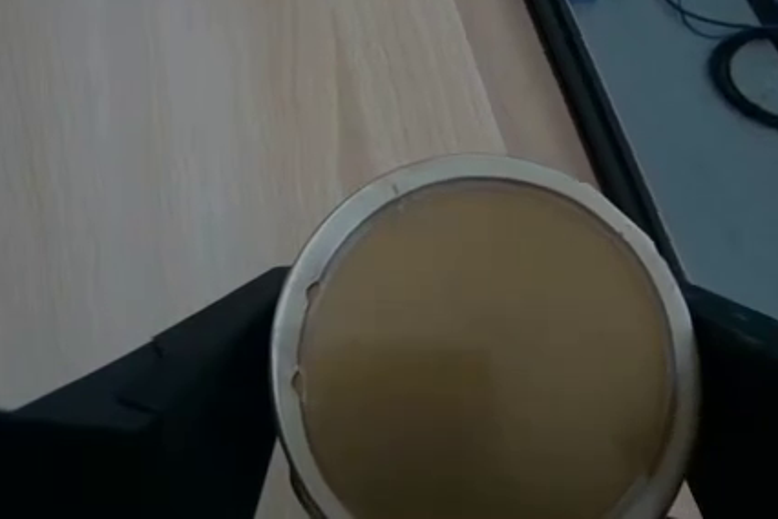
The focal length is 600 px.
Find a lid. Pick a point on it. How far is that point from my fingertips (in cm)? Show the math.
Where the fingertips would meet: at (465, 293), depth ~ 10.9 cm
Lid: at (486, 338), depth ~ 8.5 cm
Ahead = object depth - fingertip depth = 8.5 - 10.9 = -2.4 cm
Right of the fingertips ~ 0.1 cm
Down from the fingertips ~ 0.3 cm
Distance = sqrt(ahead**2 + right**2 + down**2) = sqrt((-2.4)**2 + 0.1**2 + 0.3**2) = 2.4 cm
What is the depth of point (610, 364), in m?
0.084
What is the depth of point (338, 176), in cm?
21.0
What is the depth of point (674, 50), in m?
1.380
